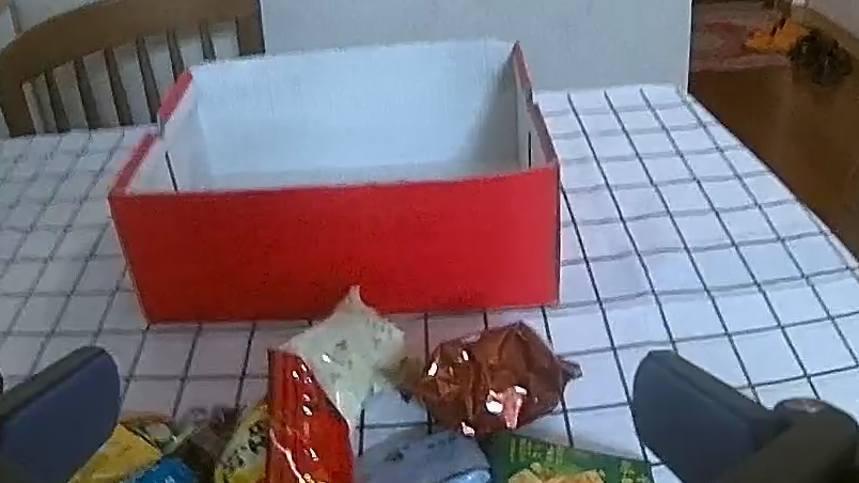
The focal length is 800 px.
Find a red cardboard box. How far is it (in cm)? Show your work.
Pixel: (375, 197)
Endpoints: (111, 197), (557, 170)
Size in pixels = √((557 − 111)² + (197 − 170)²) = 447 px
Real size ≈ 27.2 cm
Distance = focal length × real size ÷ size in pixels = 800 × 27.2 ÷ 447 = 48.7 cm
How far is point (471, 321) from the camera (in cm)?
50.4
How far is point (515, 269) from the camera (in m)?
0.491
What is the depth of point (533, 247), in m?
0.483
